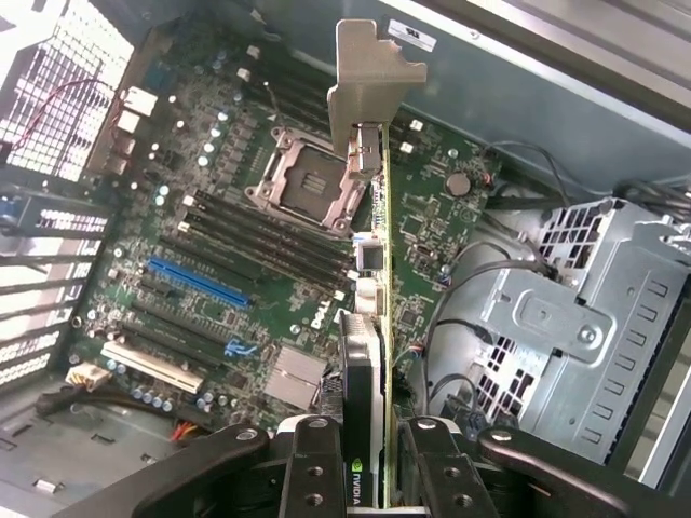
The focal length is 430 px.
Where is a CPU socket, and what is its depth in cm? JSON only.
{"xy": [306, 188], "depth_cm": 36.3}
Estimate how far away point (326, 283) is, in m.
0.365
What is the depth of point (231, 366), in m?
0.368
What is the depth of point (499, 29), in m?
0.218
